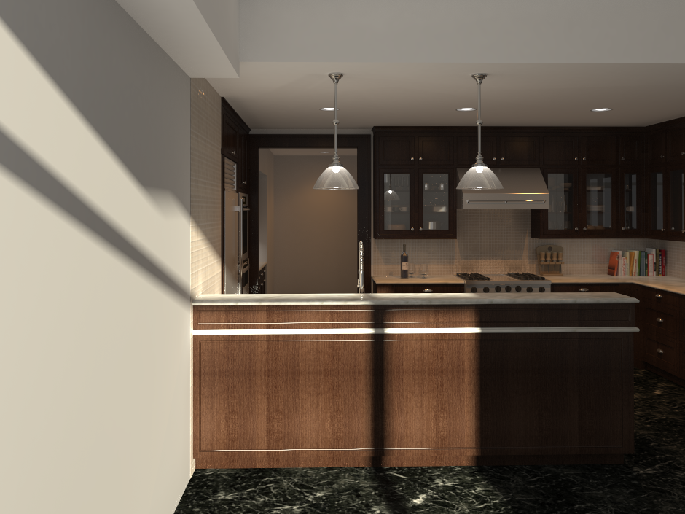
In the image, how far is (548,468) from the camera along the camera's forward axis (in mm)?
4285

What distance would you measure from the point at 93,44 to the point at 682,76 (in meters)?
3.96

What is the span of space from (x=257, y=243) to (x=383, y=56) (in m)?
3.81

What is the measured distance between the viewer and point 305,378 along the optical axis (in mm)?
4170

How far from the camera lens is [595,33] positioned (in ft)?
13.1

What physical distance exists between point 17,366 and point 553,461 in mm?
3598

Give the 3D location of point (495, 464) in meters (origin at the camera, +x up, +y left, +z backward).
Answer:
(-1.34, -1.00, -4.33)

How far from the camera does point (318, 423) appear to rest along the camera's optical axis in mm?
4195

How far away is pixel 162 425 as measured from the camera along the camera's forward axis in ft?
11.0

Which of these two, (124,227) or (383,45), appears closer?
(124,227)

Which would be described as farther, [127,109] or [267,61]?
[267,61]

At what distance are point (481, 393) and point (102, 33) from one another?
311 centimetres

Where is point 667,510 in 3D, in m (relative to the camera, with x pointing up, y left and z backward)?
(-1.39, -1.80, -3.71)

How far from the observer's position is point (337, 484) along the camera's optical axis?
4031 mm

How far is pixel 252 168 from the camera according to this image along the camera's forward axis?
7.32 metres

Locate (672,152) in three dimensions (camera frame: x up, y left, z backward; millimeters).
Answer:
(1090, -3429, -6656)

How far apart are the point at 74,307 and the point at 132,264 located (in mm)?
666

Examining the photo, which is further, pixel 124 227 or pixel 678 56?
pixel 678 56

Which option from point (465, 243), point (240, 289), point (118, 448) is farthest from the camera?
point (465, 243)

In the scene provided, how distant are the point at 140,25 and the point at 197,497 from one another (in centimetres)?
264

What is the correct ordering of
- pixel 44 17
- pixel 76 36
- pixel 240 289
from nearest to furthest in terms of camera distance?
pixel 44 17, pixel 76 36, pixel 240 289

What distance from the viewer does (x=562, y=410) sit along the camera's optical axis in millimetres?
4250

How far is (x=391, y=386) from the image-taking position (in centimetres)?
420
